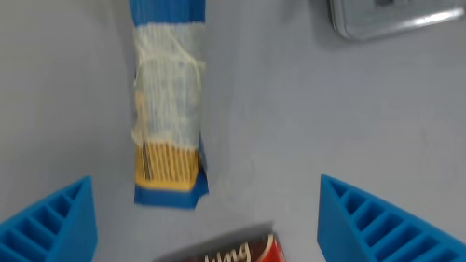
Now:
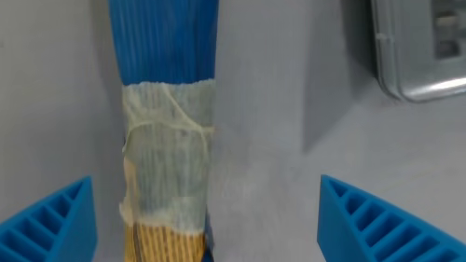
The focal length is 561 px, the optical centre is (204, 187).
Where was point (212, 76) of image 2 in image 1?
[203, 20]
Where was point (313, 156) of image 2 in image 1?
[285, 91]
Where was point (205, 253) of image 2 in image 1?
[200, 170]
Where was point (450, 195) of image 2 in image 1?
[395, 123]
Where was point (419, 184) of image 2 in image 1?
[370, 114]
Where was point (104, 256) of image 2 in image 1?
[118, 178]
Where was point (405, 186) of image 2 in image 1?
[359, 116]
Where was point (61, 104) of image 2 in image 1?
[84, 50]
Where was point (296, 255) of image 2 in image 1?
[274, 175]
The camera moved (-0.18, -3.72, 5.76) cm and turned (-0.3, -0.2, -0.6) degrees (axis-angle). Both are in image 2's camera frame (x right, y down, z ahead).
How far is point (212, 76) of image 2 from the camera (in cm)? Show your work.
In image 1: (203, 20)
Lens distortion: small
Without the rotation = (203, 20) rotated by (0.3, 0.2, 0.6) degrees = (207, 17)
Parallax in y = 17 - 76 = -59 px
Pixels from centre = 17 - 187 = -170 px
Depth = (focal length · move down - pixels from centre · move ahead) / parallax = (561 · (-3.72) - (-170) · 5.76) / (-59) = (-2086.92 - (-979.2)) / (-59) = -1107.72 / (-59) = 18.8 cm
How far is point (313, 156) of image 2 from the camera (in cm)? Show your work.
In image 1: (285, 91)
Lens distortion: small
Without the rotation = (285, 91) rotated by (0.3, 0.2, 0.6) degrees = (288, 89)
Parallax in y = 89 - 156 = -67 px
Pixels from centre = 89 - 187 = -98 px
Depth = (focal length · move down - pixels from centre · move ahead) / parallax = (561 · (-3.72) - (-98) · 5.76) / (-67) = (-2086.92 - (-564.48)) / (-67) = -1522.44 / (-67) = 22.7 cm
